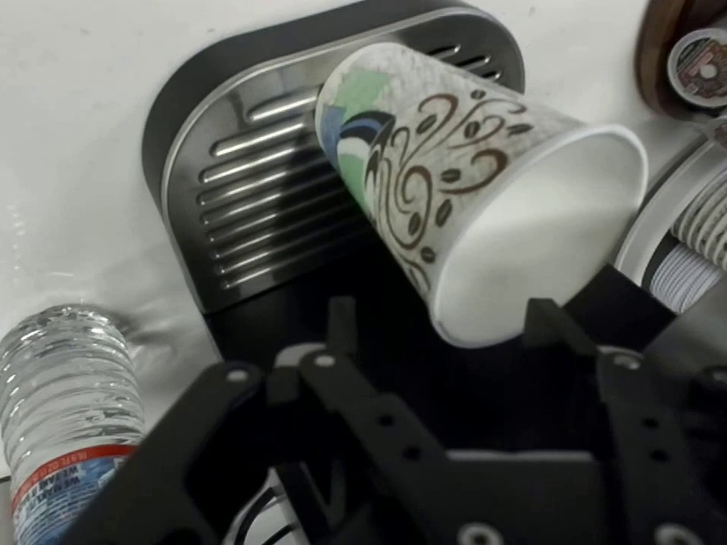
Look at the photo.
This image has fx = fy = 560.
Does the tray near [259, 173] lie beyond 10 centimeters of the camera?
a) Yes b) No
a) Yes
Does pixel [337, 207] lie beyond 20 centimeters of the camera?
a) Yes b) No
a) Yes
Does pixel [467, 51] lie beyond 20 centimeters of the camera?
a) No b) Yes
b) Yes
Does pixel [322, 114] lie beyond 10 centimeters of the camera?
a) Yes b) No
a) Yes
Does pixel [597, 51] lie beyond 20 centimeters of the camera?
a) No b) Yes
b) Yes
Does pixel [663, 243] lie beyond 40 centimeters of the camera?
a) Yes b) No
a) Yes
